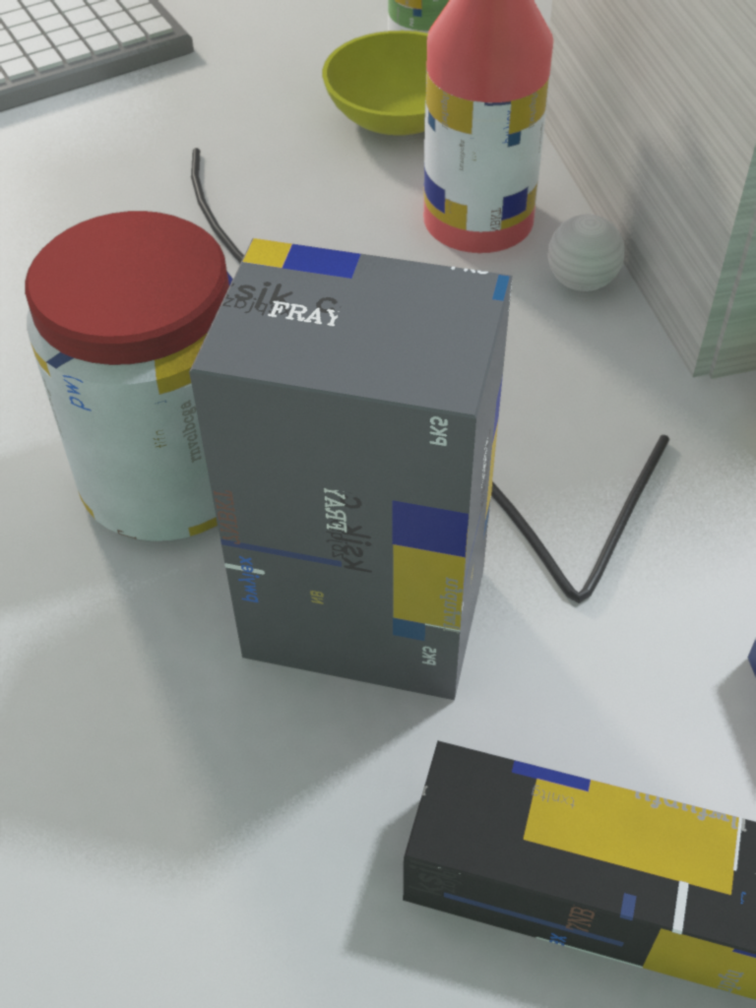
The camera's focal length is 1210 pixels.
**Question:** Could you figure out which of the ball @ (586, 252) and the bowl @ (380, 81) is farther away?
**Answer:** bowl

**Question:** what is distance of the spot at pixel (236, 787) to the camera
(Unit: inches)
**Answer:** 18.4

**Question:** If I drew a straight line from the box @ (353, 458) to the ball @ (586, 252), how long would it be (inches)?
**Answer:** 11.0

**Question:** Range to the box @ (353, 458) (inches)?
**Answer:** 15.3

